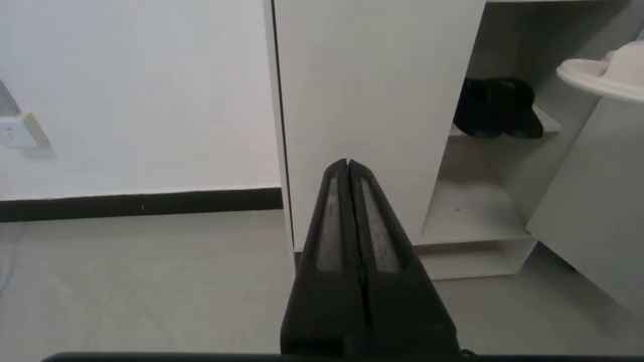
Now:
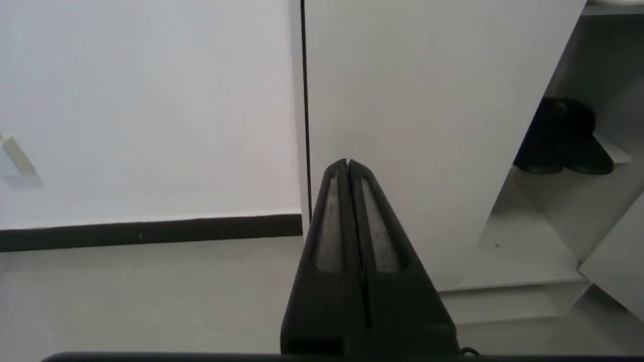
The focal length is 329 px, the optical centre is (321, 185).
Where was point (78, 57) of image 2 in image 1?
[90, 41]
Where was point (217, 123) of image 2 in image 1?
[211, 101]
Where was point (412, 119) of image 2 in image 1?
[362, 82]
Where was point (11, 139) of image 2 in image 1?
[30, 114]
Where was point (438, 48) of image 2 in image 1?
[377, 24]
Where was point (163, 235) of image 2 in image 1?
[162, 206]
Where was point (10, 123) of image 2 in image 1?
[29, 99]
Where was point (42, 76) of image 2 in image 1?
[59, 58]
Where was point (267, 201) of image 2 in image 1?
[256, 175]
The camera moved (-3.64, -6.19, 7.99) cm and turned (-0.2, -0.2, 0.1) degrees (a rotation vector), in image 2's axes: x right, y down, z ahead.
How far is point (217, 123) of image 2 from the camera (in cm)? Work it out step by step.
Same point in image 1: (211, 101)
Lens distortion: small
Without the rotation = (211, 101) rotated by (0.2, 0.2, -0.1) degrees = (212, 100)
Parallax in y = 100 - 123 = -23 px
Pixels from centre = 100 - 185 = -85 px
Depth = (focal length · move down - pixels from centre · move ahead) / parallax = (329 · (-6.19) - (-85) · 7.99) / (-23) = (-2036.51 - (-679.15)) / (-23) = -1357.36 / (-23) = 59.0 cm
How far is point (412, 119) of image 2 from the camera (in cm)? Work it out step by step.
Same point in image 1: (362, 82)
Lens distortion: small
Without the rotation = (362, 82) rotated by (0.2, 0.2, -0.1) degrees = (363, 81)
Parallax in x = 363 - 412 = -49 px
Pixels from centre = 363 - 321 = 42 px
Depth = (focal length · move right - pixels from centre · move ahead) / parallax = (329 · (-3.64) - 42 · 7.99) / (-49) = (-1197.56 - 335.58) / (-49) = -1533.14 / (-49) = 31.3 cm
